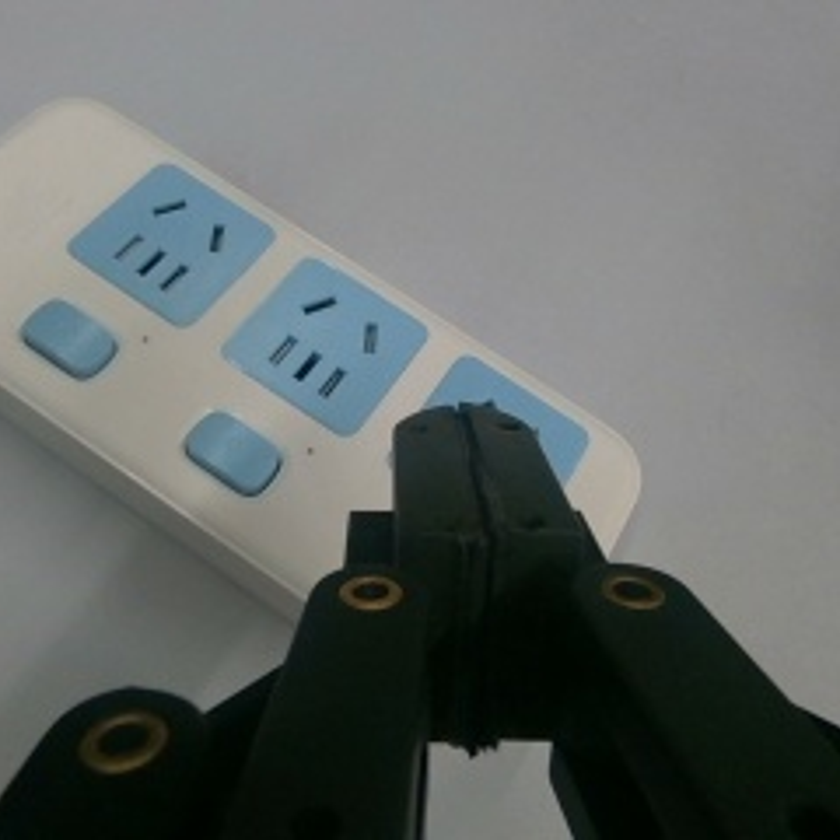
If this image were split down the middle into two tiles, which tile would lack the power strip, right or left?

Right

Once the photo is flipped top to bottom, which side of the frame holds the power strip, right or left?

Left

